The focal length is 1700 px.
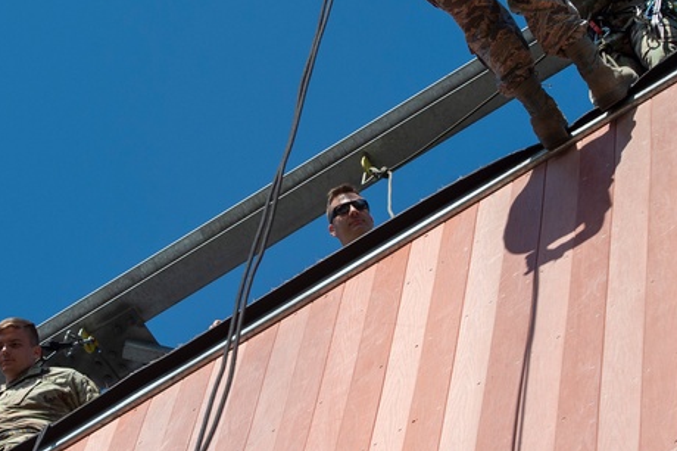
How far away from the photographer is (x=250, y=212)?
11.0 m

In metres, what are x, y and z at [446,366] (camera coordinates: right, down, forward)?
(0.38, 0.49, 5.95)

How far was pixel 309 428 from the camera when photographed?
6.24m

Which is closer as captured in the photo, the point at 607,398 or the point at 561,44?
the point at 607,398

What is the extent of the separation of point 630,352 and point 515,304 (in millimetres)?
771

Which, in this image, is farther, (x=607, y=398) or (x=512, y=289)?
(x=512, y=289)

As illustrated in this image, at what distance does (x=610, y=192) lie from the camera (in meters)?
6.20

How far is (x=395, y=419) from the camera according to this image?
5.89 m

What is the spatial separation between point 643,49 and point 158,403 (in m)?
2.74

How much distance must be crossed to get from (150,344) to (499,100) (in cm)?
284

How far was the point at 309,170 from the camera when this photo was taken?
11.2m

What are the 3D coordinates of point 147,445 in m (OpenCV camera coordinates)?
(-0.79, 0.91, 7.03)

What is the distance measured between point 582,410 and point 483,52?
6.88ft

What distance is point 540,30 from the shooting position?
682cm

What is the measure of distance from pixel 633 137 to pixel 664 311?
128 centimetres

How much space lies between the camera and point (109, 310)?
11.4m

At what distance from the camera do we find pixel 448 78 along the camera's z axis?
34.9 ft

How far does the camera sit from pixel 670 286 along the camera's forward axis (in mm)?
5415

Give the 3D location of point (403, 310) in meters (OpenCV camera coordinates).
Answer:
(0.25, 0.32, 6.48)

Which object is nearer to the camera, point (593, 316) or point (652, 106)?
point (593, 316)

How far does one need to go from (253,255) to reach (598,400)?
1320 mm
